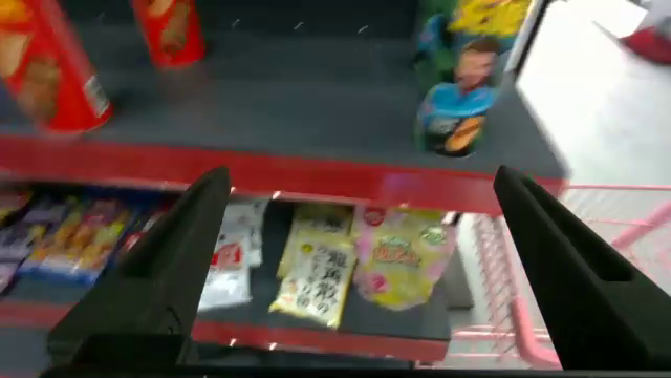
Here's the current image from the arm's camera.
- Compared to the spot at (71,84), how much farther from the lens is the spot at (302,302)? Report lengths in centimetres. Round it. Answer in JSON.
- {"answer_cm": 36}
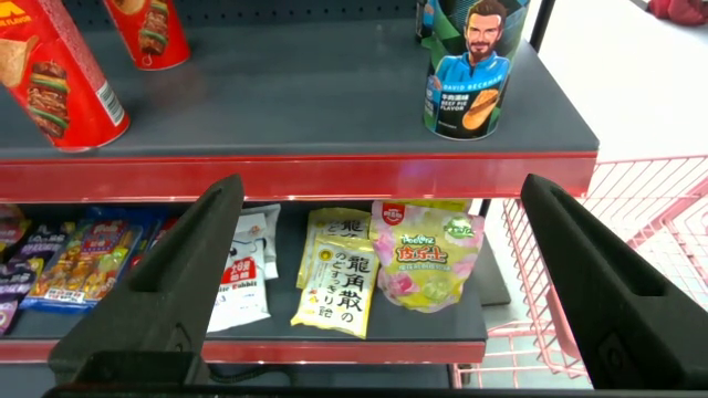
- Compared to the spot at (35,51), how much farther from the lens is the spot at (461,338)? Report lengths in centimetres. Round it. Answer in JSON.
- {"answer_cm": 39}
